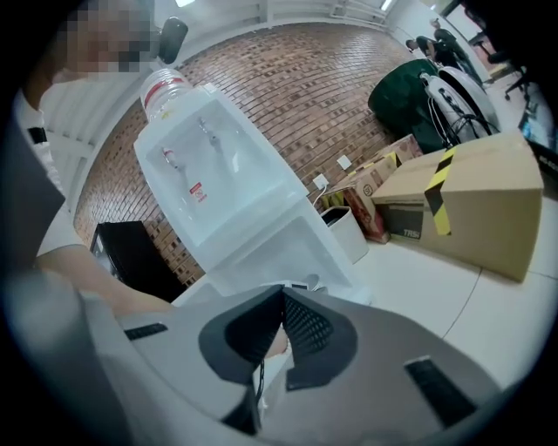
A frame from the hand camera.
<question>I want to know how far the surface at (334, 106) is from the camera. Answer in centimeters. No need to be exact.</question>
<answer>around 81 centimeters</answer>
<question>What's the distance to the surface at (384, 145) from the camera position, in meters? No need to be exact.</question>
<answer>around 0.86 meters</answer>
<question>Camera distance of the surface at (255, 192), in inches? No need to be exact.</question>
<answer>around 11 inches</answer>
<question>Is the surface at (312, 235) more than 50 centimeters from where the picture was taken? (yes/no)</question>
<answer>no</answer>
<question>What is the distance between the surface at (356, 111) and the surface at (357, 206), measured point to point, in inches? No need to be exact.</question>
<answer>around 39 inches</answer>
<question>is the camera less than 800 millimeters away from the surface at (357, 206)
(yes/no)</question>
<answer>yes</answer>
